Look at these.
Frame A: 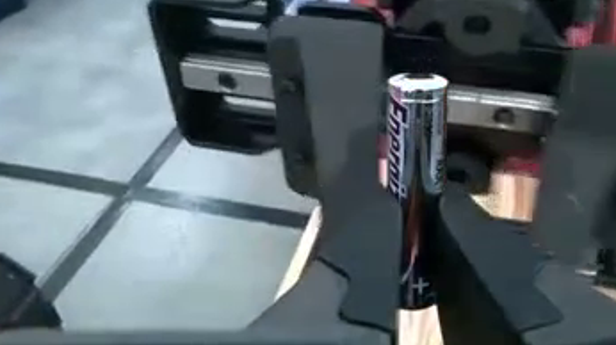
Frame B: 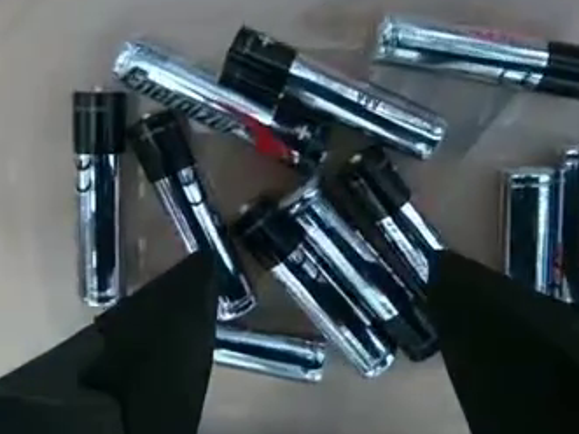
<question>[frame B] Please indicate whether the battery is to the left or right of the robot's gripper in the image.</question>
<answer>right</answer>
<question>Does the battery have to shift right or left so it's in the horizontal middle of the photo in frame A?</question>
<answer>left</answer>
